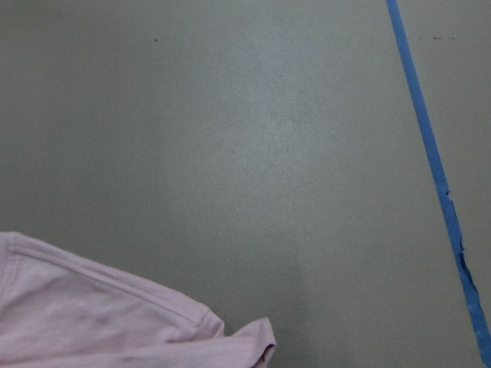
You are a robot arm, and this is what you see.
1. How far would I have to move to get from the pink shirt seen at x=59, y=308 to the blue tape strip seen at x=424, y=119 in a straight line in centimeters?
29.8 cm
